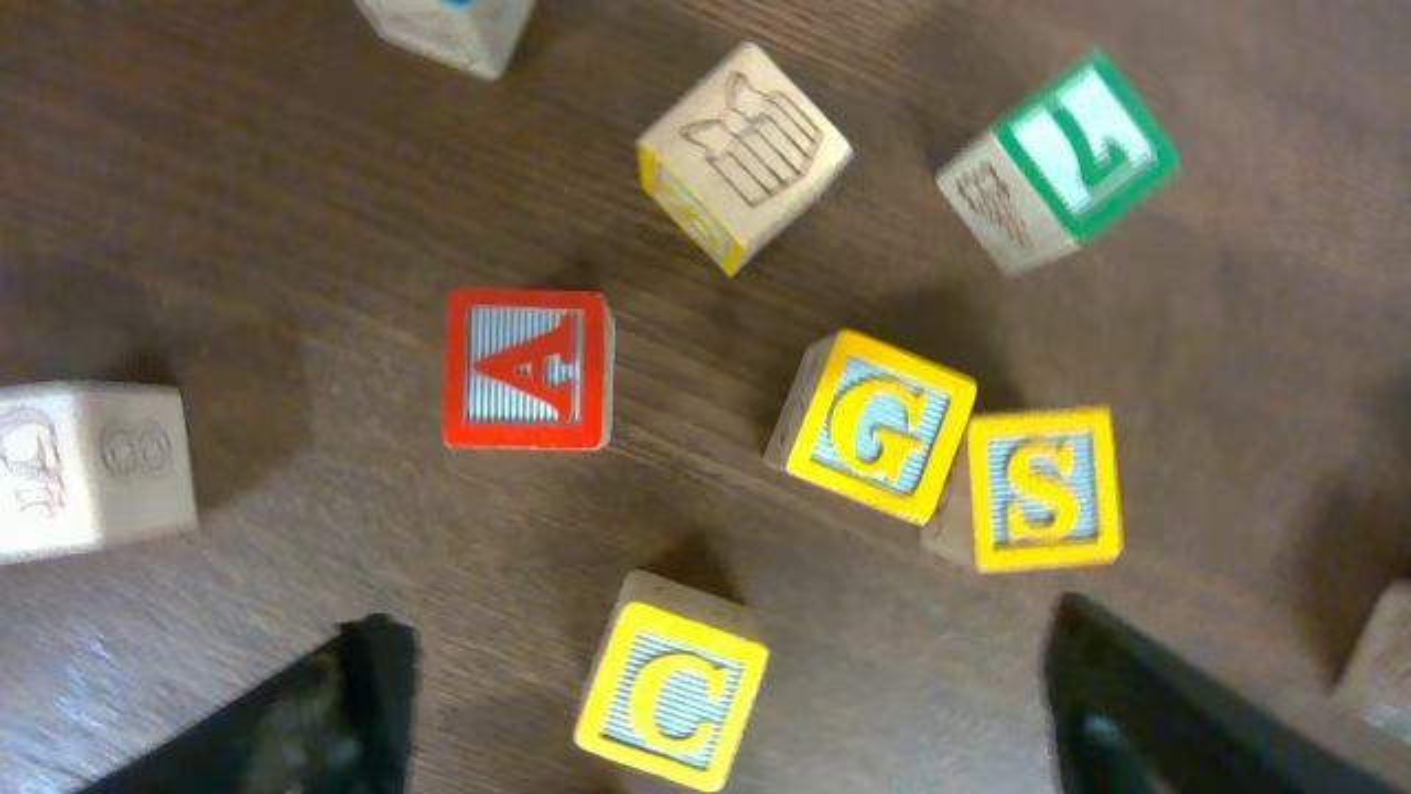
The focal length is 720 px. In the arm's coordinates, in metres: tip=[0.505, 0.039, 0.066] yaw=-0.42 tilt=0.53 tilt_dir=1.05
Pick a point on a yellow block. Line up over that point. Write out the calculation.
Yellow block: pixel (1041, 453)
Where the gripper would land: (682, 563)
Offset right in the picture ~ 0.071 m
Offset up in the picture ~ 0.027 m
Picture right, in the arm's axes = (cos(yaw), sin(yaw)) = (cos(-0.42), sin(-0.42)) = (0.913, -0.408)
Picture up, in the arm's axes = (-sin(yaw), cos(yaw)) = (0.408, 0.913)
Move = offset right * picture right + offset up * picture up = 0.071 * (0.913, -0.408) + 0.027 * (0.408, 0.913) = (0.076, -0.004) m
Goal = tip + move = (0.505, 0.039) + (0.076, -0.004) = (0.581, 0.035) m
Length of the move = sqrt(0.076**2 + (-0.004)**2) = 0.076 m
Already lined up (within 0.02 m)? 0.076 >= 0.02, so no
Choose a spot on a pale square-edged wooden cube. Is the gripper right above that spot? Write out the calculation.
Pale square-edged wooden cube: pixel (95, 462)
Where the gripper would land: (682, 563)
Offset right in the picture ~ -0.111 m
Offset up in the picture ~ 0.023 m
Picture right, in the arm's axes = (cos(yaw), sin(yaw)) = (cos(-0.42), sin(-0.42)) = (0.913, -0.408)
Picture up, in the arm's axes = (-sin(yaw), cos(yaw)) = (0.408, 0.913)
Move = offset right * picture right + offset up * picture up = -0.111 * (0.913, -0.408) + 0.023 * (0.408, 0.913) = (-0.092, 0.066) m
Goal = tip + move = (0.505, 0.039) + (-0.092, 0.066) = (0.413, 0.105) m
Length of the move = sqrt((-0.092)**2 + 0.066**2) = 0.113 m
Lined up (within 0.02 m)? 0.113 >= 0.02, so no
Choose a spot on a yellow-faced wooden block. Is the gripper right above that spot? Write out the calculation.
Yellow-faced wooden block: pixel (869, 428)
Where the gripper would land: (682, 563)
Offset right in the picture ~ 0.035 m
Offset up in the picture ~ 0.031 m
Picture right, in the arm's axes = (cos(yaw), sin(yaw)) = (cos(-0.42), sin(-0.42)) = (0.913, -0.408)
Picture up, in the arm's axes = (-sin(yaw), cos(yaw)) = (0.408, 0.913)
Move = offset right * picture right + offset up * picture up = 0.035 * (0.913, -0.408) + 0.031 * (0.408, 0.913) = (0.045, 0.014) m
Goal = tip + move = (0.505, 0.039) + (0.045, 0.014) = (0.550, 0.053) m
Length of the move = sqrt(0.045**2 + 0.014**2) = 0.047 m
Lined up (within 0.02 m)? 0.047 >= 0.02, so no
